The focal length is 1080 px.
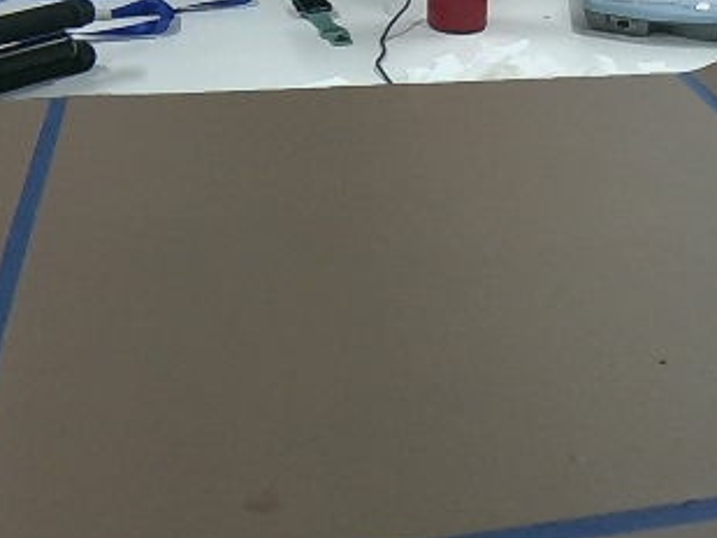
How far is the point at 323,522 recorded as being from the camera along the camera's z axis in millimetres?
359

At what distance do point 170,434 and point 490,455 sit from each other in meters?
0.12

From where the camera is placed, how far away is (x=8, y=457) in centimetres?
39.4

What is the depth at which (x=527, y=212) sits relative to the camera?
21.38 inches

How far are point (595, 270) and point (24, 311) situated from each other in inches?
9.79

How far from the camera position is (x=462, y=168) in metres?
0.59

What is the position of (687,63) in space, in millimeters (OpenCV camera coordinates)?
(325, -204, 1032)

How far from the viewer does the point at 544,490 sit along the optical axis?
1.203 ft

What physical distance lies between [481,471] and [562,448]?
3.2cm

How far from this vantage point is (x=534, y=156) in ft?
1.97

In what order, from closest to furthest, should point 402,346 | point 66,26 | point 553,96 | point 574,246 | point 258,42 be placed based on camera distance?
point 402,346 < point 574,246 < point 553,96 < point 66,26 < point 258,42

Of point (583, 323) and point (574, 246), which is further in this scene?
point (574, 246)

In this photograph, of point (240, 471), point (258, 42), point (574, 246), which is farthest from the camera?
point (258, 42)

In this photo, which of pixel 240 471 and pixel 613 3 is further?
pixel 613 3

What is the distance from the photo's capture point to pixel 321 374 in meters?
0.43

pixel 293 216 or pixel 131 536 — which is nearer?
pixel 131 536

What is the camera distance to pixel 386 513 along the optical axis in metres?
0.36

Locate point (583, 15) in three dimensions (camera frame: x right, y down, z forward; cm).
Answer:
(24.9, -28.3, 117.0)

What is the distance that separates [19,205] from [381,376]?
0.759ft

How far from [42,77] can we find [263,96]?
0.36 m

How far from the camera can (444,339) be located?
0.45 metres

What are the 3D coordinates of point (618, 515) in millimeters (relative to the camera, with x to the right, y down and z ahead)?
(86, 83, 355)

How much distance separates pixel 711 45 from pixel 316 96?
567 millimetres
